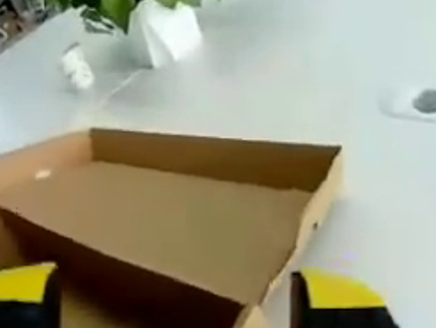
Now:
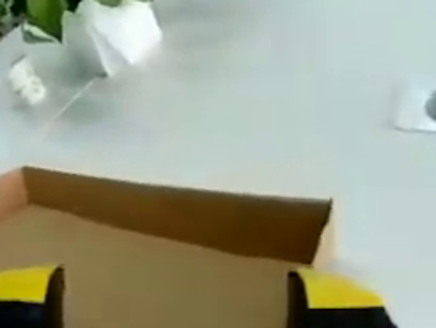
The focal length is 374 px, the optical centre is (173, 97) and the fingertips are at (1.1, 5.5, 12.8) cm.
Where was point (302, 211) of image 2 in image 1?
[315, 153]
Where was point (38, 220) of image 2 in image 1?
[99, 172]
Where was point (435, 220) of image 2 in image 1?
[414, 175]
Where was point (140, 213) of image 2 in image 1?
[185, 161]
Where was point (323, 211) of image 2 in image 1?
[332, 154]
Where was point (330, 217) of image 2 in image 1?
[337, 159]
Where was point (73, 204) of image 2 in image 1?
[130, 158]
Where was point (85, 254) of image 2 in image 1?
[138, 195]
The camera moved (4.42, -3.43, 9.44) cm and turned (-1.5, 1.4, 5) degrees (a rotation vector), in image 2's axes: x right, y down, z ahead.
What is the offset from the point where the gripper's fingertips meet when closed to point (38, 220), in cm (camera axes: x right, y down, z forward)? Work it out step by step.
In image 1: (99, 172)
Lens distortion: too large to triangulate
Depth by eye ~ 30.9 cm
Right of the camera ~ -12.3 cm
Down from the camera ~ 11.1 cm
Offset = (right, down, depth) - fingertips = (-12.3, 11.1, 30.9) - (1.1, 5.5, 12.8) = (-13.4, 5.6, 18.1) cm
Would closing now pinch that exact spot? no
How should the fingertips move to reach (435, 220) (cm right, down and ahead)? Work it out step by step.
In image 1: (414, 175)
Lens distortion: too large to triangulate
Depth by eye ~ 17.8 cm
Right of the camera ~ 15.9 cm
Down from the camera ~ 7.5 cm
Offset = (right, down, depth) - fingertips = (15.9, 7.5, 17.8) - (1.1, 5.5, 12.8) = (14.8, 2.0, 5.0) cm
Would closing now pinch that exact spot? no
